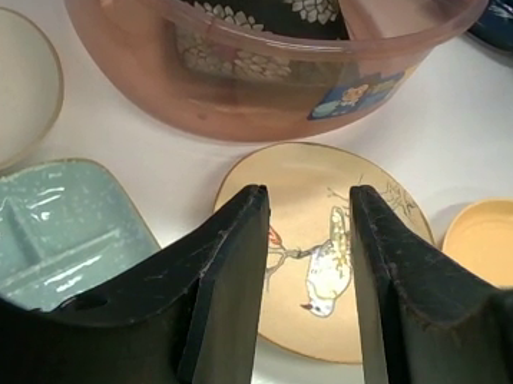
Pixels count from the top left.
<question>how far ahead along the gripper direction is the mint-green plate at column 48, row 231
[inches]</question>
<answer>roughly 4 inches</answer>
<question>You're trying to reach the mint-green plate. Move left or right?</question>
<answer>left</answer>
